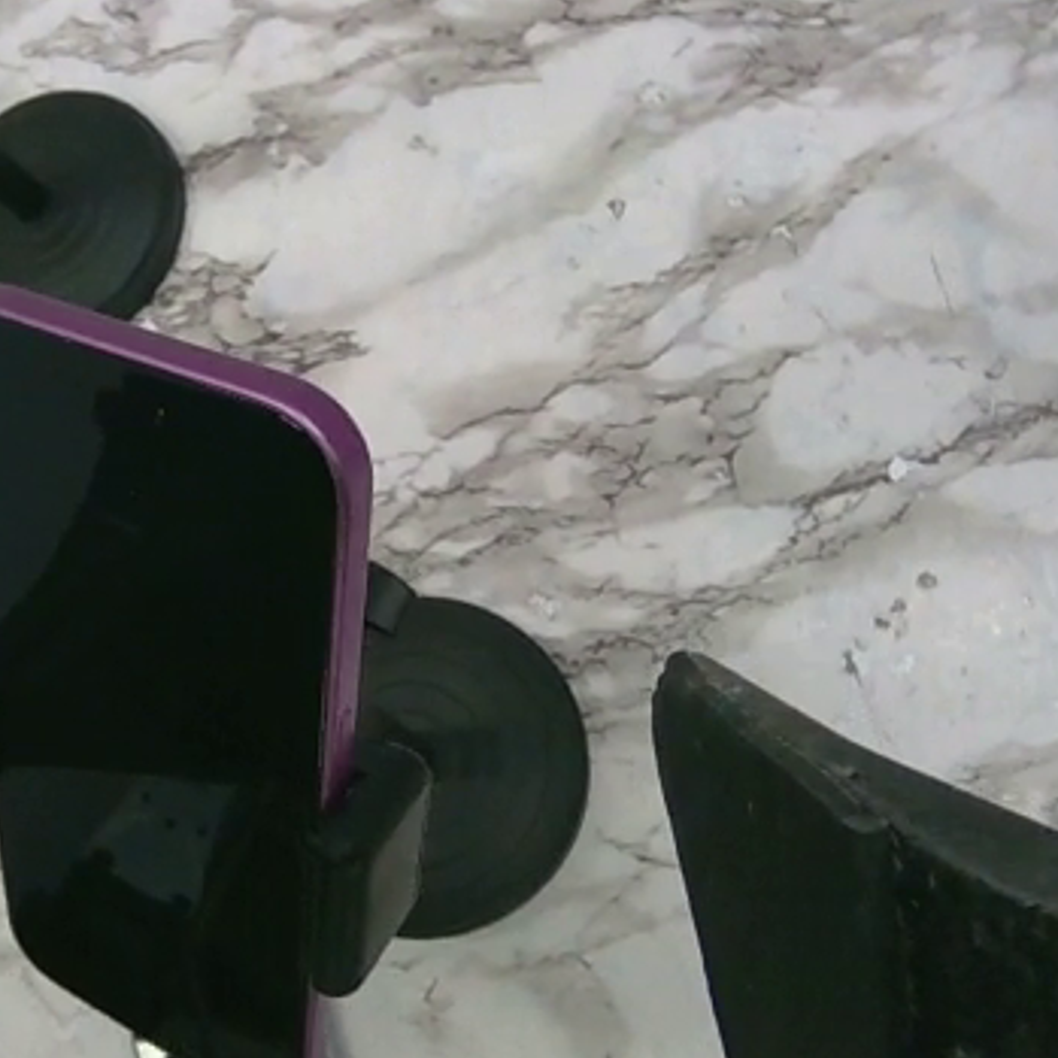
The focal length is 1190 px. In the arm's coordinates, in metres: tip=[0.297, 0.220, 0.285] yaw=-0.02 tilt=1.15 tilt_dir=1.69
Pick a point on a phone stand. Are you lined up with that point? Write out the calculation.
Phone stand: at (498, 741)
Going straight down, the gripper lands at: (327, 694)
Offset right in the picture ≈ -0.029 m (measured parallel to the ground, though from here the point appears right of the landing spot)
Offset up in the picture ≈ 0.013 m (measured parallel to the ground, though from here the point appears below the landing spot)
Picture right, in the arm's axes = (cos(yaw), sin(yaw)) = (cos(-0.02), sin(-0.02)) = (1.000, -0.020)
Picture up, in the arm's axes = (-sin(yaw), cos(yaw)) = (0.020, 1.000)
Move = offset right × picture right + offset up × picture up = -0.029 × (1.000, -0.020) + 0.013 × (0.020, 1.000) = (-0.029, 0.014) m
Goal = tip + move = (0.297, 0.220) + (-0.029, 0.014) = (0.268, 0.234) m
Distance to move = √((-0.029)² + 0.014²) = 0.032 m
Lined up (within 0.02 m)? 0.032 ≥ 0.02, so no
